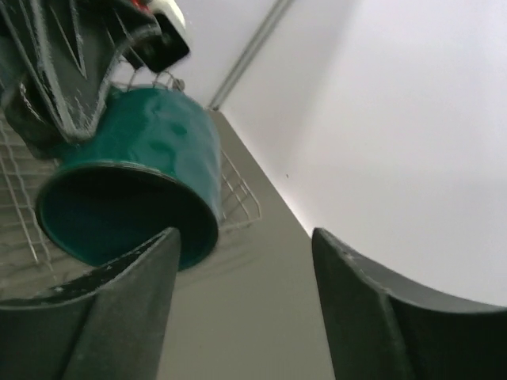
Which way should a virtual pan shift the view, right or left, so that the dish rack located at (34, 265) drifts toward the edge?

Right

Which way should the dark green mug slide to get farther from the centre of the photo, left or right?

Left

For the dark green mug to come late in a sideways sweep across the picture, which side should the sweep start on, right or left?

Right

